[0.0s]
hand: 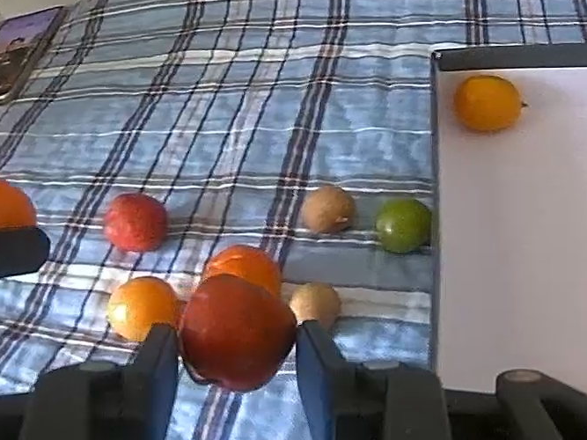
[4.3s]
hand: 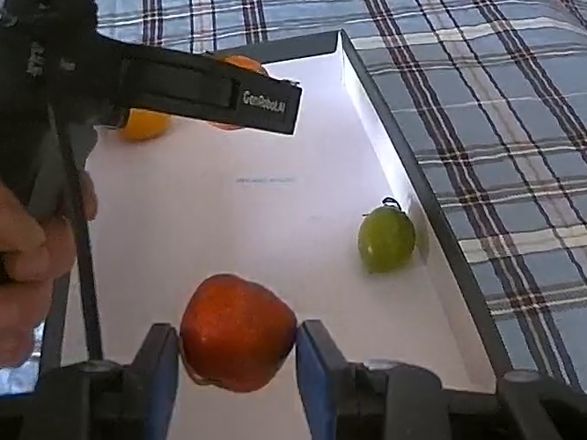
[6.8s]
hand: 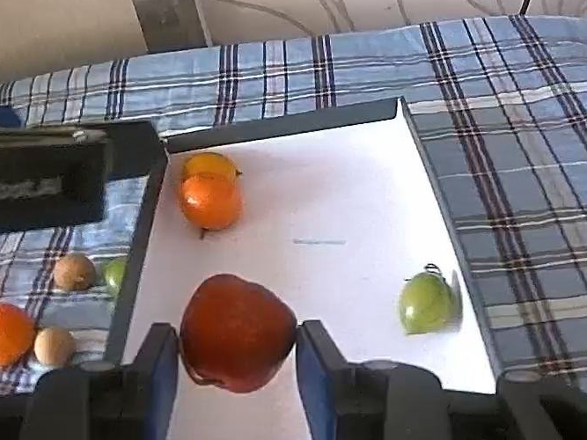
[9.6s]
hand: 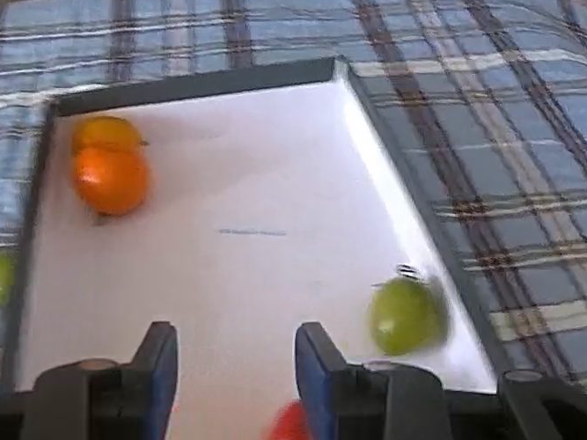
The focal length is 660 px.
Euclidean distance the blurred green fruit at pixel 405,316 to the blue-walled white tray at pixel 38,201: 18 cm.
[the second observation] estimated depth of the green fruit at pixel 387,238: 30 cm.
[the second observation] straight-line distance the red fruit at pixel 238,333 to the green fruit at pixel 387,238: 17 cm.
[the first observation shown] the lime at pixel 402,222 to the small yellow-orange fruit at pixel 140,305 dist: 13 cm.
